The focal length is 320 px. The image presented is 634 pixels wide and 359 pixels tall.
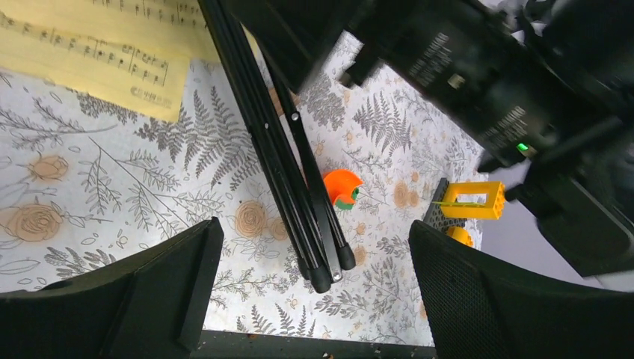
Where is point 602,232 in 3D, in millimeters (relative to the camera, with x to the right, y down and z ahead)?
(148, 26, 166)

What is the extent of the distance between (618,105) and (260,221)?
0.298m

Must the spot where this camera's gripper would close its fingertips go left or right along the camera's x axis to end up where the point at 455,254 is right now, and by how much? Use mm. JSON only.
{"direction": "right", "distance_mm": 44}

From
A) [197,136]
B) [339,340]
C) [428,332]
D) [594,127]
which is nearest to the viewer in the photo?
[594,127]

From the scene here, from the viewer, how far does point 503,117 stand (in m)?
0.179

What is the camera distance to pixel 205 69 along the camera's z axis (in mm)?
314

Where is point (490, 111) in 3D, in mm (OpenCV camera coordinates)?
(97, -40, 180)

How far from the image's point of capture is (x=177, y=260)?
0.335ft

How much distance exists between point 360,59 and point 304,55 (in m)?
0.035

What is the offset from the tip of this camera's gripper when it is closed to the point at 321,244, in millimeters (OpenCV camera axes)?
(5, 39, 155)

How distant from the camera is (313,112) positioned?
0.410m

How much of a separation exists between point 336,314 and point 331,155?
0.692 feet

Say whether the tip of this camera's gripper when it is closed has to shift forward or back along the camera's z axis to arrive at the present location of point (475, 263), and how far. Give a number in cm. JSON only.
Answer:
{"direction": "back", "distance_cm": 5.9}

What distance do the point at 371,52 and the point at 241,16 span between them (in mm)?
84

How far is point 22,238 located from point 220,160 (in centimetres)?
15.9

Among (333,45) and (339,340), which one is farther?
(339,340)

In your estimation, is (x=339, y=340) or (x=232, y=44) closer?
(x=232, y=44)

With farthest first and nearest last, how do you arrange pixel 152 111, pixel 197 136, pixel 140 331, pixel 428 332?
1. pixel 428 332
2. pixel 197 136
3. pixel 152 111
4. pixel 140 331

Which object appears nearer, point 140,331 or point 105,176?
point 140,331

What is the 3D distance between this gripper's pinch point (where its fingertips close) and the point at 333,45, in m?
0.095

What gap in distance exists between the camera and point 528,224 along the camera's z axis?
0.778m

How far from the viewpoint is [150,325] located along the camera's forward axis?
0.087 m

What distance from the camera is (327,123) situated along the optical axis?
0.427m

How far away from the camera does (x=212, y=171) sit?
315 mm

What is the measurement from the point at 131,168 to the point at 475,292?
0.271 metres

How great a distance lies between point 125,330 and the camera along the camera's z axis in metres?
0.076

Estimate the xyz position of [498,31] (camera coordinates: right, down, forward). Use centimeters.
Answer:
(9.7, -8.2, 17.1)
